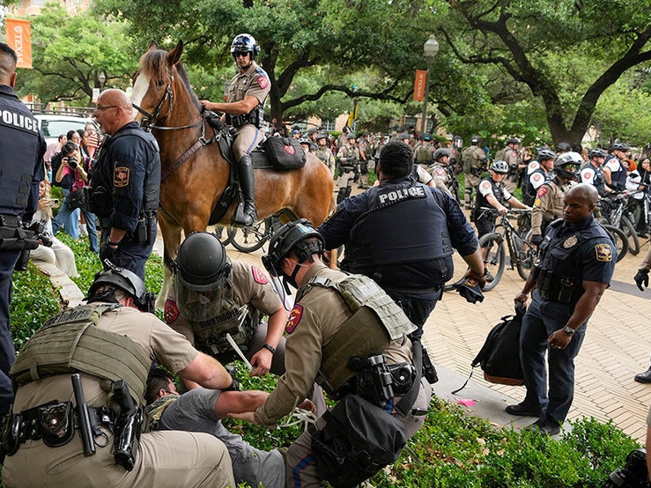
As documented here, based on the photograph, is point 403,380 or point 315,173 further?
point 315,173

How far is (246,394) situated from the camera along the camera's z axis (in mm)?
2949

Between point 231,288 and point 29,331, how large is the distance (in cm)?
201

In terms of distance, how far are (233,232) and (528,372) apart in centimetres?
652

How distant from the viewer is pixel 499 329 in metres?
5.14

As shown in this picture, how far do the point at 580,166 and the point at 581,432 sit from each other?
7486 millimetres

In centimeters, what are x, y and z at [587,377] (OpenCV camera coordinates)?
(266, 137, 640)

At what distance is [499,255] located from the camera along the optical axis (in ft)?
32.2

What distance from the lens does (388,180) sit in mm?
4556

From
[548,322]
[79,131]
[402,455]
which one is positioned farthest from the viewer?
[79,131]

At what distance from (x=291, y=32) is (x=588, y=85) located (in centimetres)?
1521

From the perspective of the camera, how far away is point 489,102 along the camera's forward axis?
75.4 ft

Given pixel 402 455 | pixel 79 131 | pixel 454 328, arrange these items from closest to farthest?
pixel 402 455 → pixel 454 328 → pixel 79 131

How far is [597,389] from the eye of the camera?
608 centimetres

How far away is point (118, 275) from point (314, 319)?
3.29 ft

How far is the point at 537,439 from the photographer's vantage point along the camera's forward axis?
147 inches

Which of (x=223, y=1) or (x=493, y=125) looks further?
(x=493, y=125)

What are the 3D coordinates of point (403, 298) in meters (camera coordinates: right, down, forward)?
(0.56, 0.40, 4.46)

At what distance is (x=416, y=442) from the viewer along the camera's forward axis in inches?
152

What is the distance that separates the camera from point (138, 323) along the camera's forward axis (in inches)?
103

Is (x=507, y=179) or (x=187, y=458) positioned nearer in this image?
(x=187, y=458)

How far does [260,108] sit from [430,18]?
13.7 metres

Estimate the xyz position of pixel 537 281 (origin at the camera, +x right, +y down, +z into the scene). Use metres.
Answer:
(1.62, 0.29, 4.80)
